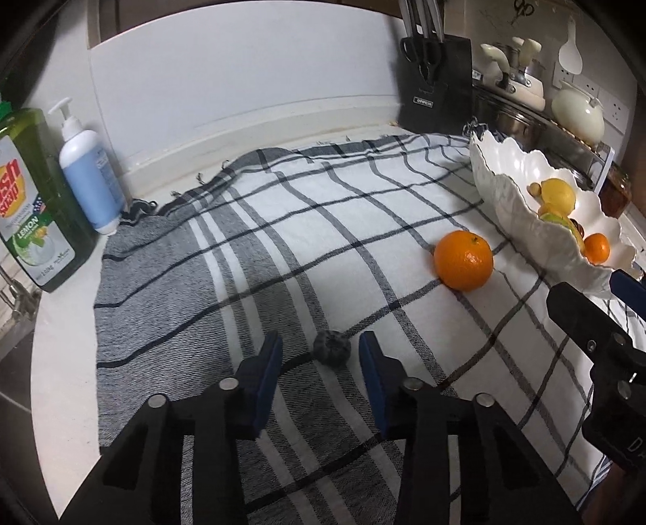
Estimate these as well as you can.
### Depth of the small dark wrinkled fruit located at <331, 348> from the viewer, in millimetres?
The small dark wrinkled fruit located at <331, 348> is at a depth of 132mm.

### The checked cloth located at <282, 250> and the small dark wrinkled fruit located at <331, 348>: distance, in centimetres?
The Euclidean distance from the checked cloth located at <282, 250> to the small dark wrinkled fruit located at <331, 348> measures 9.6cm.

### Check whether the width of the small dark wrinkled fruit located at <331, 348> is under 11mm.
No.

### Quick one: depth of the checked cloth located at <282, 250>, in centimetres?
The z-distance from the camera to the checked cloth located at <282, 250> is 19.8cm.

